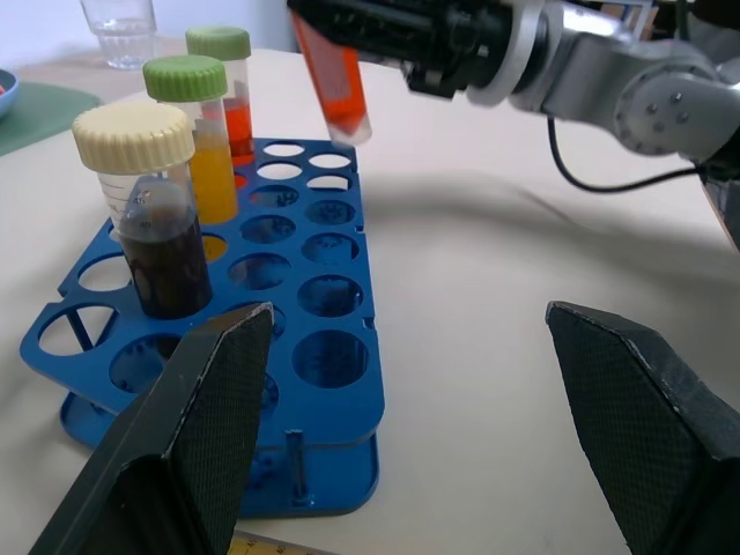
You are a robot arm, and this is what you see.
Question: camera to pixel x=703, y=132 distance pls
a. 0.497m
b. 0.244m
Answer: b

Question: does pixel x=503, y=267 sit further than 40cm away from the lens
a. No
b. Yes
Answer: a

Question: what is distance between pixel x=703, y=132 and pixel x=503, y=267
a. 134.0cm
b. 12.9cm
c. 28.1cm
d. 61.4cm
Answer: b

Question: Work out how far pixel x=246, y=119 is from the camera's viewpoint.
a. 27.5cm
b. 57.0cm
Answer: a

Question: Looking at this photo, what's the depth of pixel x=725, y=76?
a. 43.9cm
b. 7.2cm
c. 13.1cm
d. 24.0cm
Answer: d

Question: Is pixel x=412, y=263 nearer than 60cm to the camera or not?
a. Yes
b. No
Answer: a

